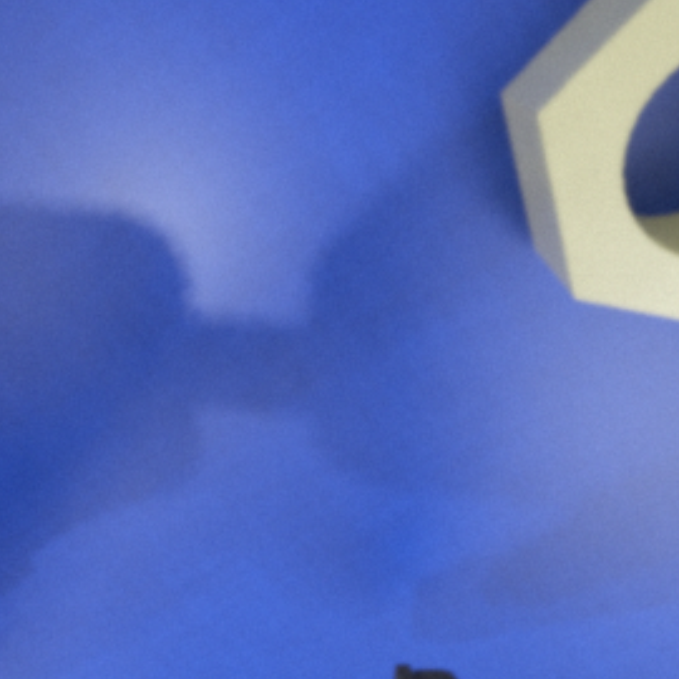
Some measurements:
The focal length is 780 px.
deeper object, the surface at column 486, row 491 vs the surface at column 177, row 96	the surface at column 486, row 491
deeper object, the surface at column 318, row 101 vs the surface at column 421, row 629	the surface at column 421, row 629
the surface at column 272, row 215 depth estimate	3.7 inches
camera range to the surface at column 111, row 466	4.3 inches
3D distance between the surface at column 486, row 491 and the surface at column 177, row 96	2.6 inches
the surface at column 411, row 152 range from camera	3.6 inches
